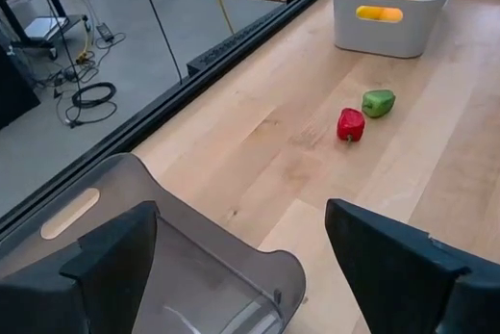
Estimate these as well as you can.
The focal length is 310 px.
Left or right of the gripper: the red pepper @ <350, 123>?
Confirmed: right.
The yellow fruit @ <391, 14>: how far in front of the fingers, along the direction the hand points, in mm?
361 millimeters more.
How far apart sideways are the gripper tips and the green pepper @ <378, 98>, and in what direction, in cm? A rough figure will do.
18 centimeters to the right to line up with the green pepper @ <378, 98>.
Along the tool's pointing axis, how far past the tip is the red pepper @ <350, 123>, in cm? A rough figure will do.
Something like 24 centimeters.
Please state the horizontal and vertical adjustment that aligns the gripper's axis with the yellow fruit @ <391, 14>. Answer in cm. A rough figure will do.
In the tool frame, pointing the fingers straight at the yellow fruit @ <391, 14> calls for a shift of 23 centimeters to the right and 10 centimeters up.
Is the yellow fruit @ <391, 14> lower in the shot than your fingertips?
No.
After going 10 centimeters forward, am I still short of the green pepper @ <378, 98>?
yes
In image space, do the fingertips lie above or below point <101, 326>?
The fingertips appear above point <101, 326> in the image.
